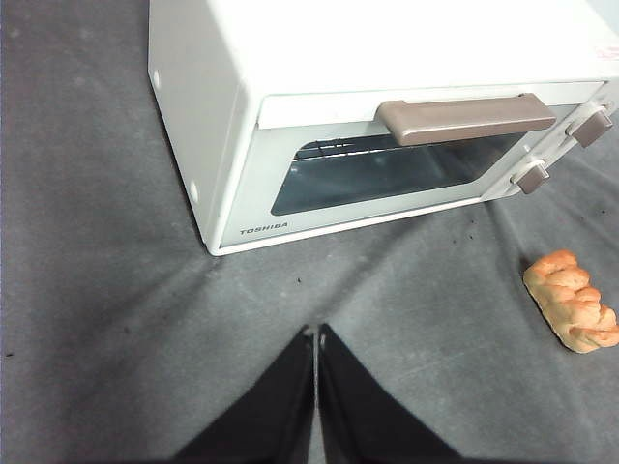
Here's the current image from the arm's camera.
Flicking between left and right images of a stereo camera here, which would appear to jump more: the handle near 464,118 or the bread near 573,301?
the handle
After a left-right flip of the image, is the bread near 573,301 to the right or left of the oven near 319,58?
left
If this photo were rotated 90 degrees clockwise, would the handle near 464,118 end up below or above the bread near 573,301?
above
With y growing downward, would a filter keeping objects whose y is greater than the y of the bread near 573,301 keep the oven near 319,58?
no
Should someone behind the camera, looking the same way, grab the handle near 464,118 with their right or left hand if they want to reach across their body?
left
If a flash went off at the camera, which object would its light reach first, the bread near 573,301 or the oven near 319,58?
the oven
